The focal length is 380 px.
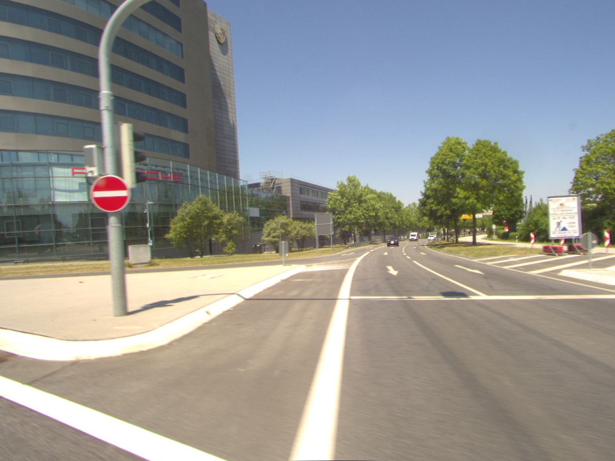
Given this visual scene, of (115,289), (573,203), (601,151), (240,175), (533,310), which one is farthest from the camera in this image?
(240,175)

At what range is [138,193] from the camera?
6.84 metres

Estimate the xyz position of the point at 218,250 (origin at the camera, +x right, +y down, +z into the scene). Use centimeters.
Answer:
(-1155, 248, 5015)

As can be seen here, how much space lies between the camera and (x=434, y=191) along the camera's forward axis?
47.6 m

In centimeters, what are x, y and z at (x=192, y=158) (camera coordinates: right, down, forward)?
(-1694, -1023, 5744)

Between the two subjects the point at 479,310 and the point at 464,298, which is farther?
the point at 464,298

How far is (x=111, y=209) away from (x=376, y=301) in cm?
585

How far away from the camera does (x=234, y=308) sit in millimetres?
8262

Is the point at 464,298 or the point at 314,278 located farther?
the point at 314,278

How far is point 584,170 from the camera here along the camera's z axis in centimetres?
4018

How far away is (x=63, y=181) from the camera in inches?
1340

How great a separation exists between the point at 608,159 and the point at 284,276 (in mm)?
42113

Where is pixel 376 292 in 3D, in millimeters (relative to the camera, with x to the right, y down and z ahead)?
(1924, 1659, 10345)

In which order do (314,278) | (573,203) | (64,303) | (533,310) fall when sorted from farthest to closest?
1. (573,203)
2. (314,278)
3. (64,303)
4. (533,310)

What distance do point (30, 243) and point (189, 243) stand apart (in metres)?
12.6

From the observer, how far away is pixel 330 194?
79.7 meters

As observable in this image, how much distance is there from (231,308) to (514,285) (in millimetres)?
8679

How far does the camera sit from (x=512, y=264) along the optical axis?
19512mm

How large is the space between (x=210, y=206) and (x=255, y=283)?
25.7 metres

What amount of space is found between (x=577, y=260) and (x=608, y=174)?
25.8 meters

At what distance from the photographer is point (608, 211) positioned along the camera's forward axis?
1549 inches

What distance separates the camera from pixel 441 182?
45.0m

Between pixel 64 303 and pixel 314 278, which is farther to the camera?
pixel 314 278
